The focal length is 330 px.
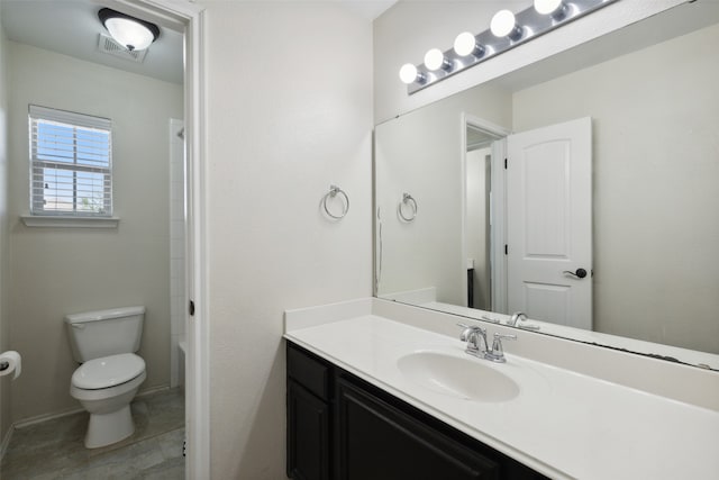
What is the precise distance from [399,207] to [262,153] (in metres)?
0.72

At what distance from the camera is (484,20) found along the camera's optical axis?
1.29m

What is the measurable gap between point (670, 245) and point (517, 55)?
0.81 metres

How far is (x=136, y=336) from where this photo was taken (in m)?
2.35

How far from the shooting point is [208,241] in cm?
128

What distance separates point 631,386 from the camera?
0.92 metres

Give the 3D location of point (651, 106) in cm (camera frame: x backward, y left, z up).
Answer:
(-93, -83, 38)

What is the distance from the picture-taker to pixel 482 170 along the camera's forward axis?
1.35 metres

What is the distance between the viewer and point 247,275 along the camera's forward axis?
1.38m

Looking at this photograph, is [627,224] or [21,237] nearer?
[627,224]

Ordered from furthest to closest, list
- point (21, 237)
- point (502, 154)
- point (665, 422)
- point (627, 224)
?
point (21, 237) → point (502, 154) → point (627, 224) → point (665, 422)

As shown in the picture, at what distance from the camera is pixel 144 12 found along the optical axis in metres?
1.20

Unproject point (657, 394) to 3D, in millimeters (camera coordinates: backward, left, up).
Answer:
(-886, -809, -418)

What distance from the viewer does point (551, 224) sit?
115 centimetres

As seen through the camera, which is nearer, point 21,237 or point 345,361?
point 345,361

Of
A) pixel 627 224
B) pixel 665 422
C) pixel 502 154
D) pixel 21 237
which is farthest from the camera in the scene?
pixel 21 237

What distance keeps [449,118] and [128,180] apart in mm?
2301

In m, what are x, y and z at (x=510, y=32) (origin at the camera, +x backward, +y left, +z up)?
(-1.18, -0.55, 0.75)

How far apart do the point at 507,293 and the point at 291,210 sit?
0.98m

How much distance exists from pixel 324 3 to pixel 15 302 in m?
2.54

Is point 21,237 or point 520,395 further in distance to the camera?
point 21,237

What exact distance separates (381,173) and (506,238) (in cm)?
75

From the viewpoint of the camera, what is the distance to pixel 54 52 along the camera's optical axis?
2125mm
